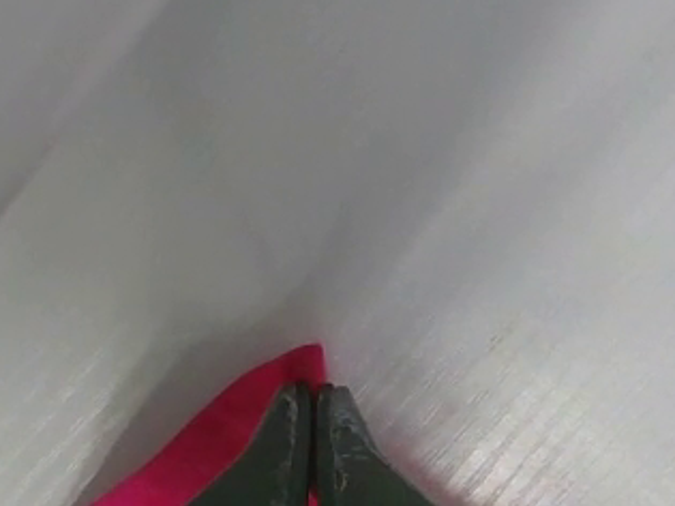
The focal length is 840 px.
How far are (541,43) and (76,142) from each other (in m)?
0.079

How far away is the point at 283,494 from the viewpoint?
0.313 ft

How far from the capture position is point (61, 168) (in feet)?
0.471

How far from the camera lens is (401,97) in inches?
5.50

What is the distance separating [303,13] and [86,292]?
0.060 m

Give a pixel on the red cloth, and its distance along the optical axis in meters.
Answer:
[193, 459], 0.151 meters

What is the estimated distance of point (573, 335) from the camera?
0.146m

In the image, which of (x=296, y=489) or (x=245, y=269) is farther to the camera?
(x=245, y=269)

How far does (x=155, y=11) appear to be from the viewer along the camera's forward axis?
0.141 meters

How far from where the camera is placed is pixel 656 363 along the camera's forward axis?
0.146 metres

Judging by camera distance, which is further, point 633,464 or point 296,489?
point 633,464

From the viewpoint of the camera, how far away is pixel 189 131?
14.1 cm

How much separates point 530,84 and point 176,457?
9.0 cm

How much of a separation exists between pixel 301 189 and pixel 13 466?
7.5 cm

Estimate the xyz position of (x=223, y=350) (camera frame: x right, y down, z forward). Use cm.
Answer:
(-2.1, 1.8, 14.8)

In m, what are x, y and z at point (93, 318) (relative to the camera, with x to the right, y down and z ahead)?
(-0.044, 0.012, 0.147)

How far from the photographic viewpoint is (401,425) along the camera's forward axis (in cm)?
15.2
